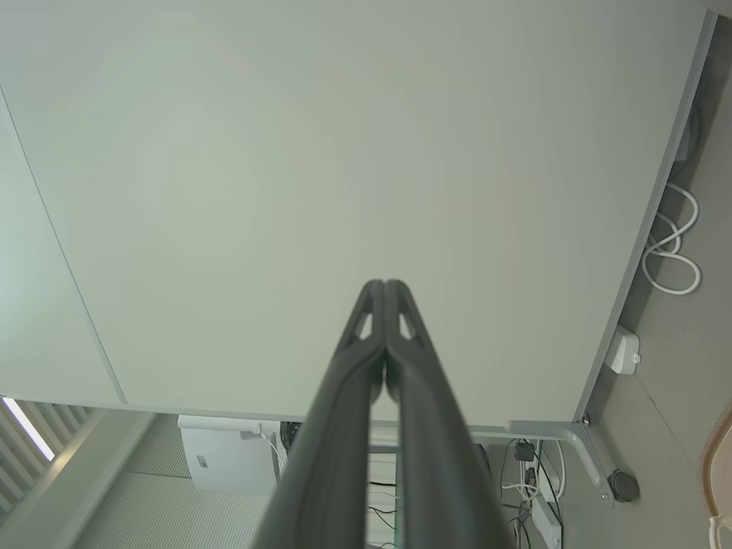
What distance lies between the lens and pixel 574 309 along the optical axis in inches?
29.70

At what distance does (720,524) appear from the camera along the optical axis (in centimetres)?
37.3

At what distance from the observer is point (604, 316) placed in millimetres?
755

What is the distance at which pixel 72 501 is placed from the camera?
89.71 inches

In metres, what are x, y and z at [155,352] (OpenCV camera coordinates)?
(-0.504, 0.187, 0.919)

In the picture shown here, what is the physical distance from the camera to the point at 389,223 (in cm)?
70.0

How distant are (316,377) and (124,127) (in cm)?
63.7

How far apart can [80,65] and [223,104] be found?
23.7 cm

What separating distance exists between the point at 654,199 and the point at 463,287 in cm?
38.0

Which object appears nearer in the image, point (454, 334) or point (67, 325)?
point (454, 334)

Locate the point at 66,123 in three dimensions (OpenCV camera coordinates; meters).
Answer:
(-0.518, -0.262, 0.651)

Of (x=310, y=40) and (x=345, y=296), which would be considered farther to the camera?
(x=345, y=296)

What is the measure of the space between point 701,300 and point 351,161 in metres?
0.659

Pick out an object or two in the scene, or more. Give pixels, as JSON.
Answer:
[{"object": "bright strip", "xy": [29, 428]}]

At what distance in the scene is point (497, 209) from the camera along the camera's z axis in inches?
26.22

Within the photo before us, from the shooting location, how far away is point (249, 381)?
0.939 m

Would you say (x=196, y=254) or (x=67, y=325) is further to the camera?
(x=67, y=325)

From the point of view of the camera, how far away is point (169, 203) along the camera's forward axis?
71.5cm
